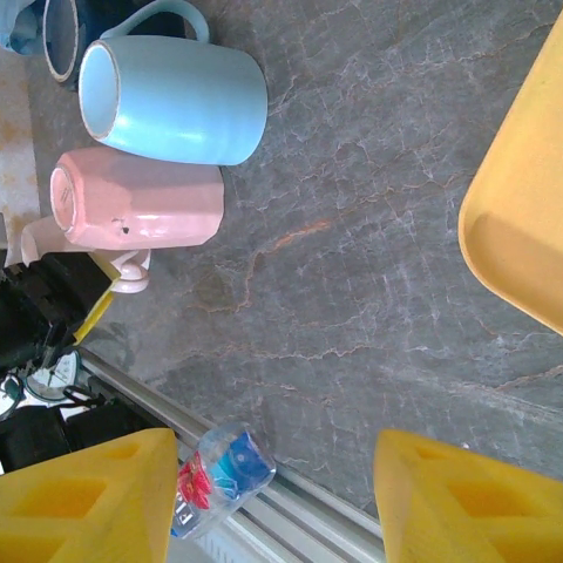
Question: Tell me the horizontal and vertical moves to align the end effector with the yellow tray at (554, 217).
Options: right by 4.8 inches, then up by 0.4 inches | left by 4.8 inches, then up by 0.4 inches
Answer: right by 4.8 inches, then up by 0.4 inches

Question: I'd like to know the vertical offset, gripper frame, from my fingers' line to the light blue mug.
Options: down by 1.9 inches | up by 1.9 inches
Answer: up by 1.9 inches

Question: Ignoring left-right and up-down, how far ahead of the fingers along the gripper's pointing direction is the light blue mug?
Options: 8.7 inches | 5.4 inches
Answer: 8.7 inches

Question: Tell me whether the handle at (202, 28) is above or below the gripper axis in the wrist view, and how far.
Options: down by 3.6 inches | up by 3.6 inches
Answer: up by 3.6 inches

